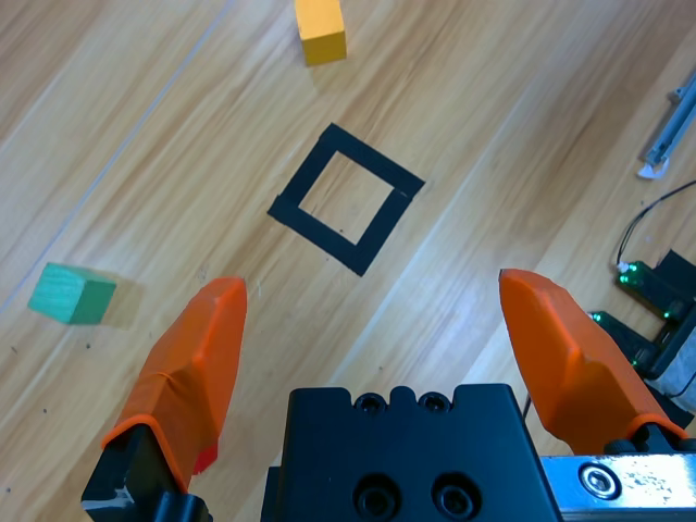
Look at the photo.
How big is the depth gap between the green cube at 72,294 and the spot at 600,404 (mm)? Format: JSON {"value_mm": 252}
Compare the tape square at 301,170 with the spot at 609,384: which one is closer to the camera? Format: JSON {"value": "spot at 609,384"}
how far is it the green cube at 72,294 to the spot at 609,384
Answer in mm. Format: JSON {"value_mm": 377}
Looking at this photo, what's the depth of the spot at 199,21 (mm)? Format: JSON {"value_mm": 413}
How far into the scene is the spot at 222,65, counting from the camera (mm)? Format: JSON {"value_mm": 405}
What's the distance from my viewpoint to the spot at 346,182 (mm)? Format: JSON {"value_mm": 384}
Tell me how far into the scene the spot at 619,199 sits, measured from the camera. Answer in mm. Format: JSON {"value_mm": 367}
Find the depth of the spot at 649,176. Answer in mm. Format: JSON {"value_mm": 366}
